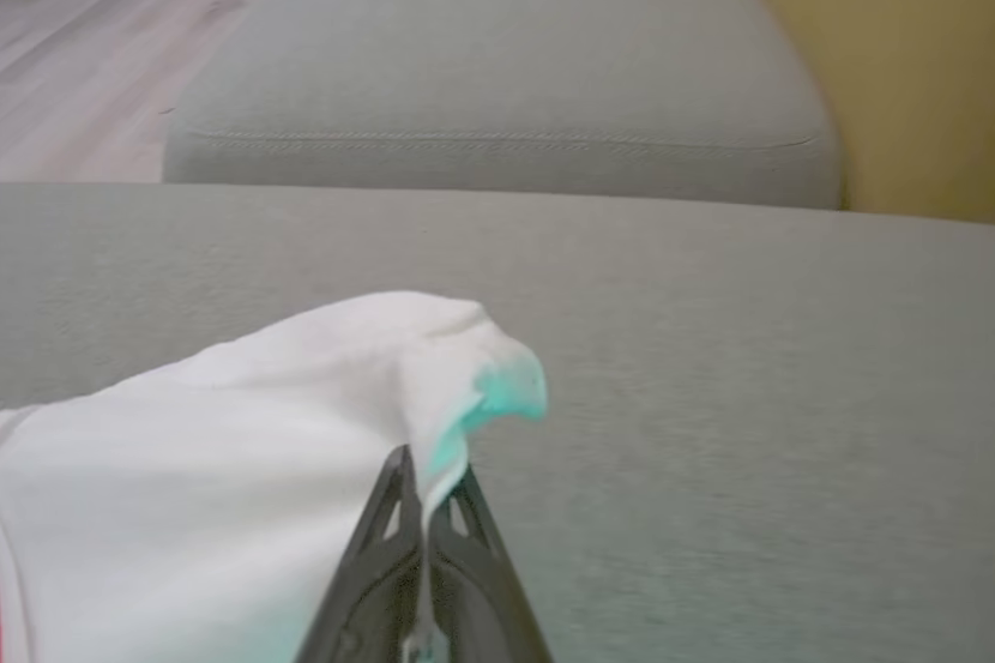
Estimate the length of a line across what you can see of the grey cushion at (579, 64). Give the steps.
True size ≈ 49.7 cm
Edges: (222, 50), (806, 73)
Size in pixels = √((806 - 222)² + (73 - 50)²) = 584 px
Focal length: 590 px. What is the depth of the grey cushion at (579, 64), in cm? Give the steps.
Depth = focal length · true size / size in pixels = 590 · 49.7 / 584 = 50.2 cm
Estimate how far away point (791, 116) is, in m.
0.44
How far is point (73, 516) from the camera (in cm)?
14.9
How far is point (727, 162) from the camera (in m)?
0.43
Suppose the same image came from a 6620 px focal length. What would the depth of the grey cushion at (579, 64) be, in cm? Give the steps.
Depth = focal length · true size / size in pixels = 6620 · 49.7 / 584 = 563.4 cm
